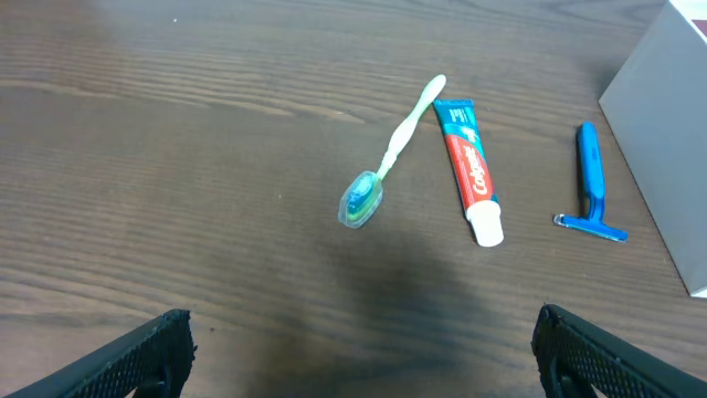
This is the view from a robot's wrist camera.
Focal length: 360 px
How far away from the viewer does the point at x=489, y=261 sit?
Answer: 229 millimetres
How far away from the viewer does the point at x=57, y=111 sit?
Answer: 308 millimetres
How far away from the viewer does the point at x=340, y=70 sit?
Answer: 350 millimetres
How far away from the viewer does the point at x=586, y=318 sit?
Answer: 208 millimetres
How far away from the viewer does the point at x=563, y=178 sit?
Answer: 271 millimetres
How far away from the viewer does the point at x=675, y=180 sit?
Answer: 231 millimetres
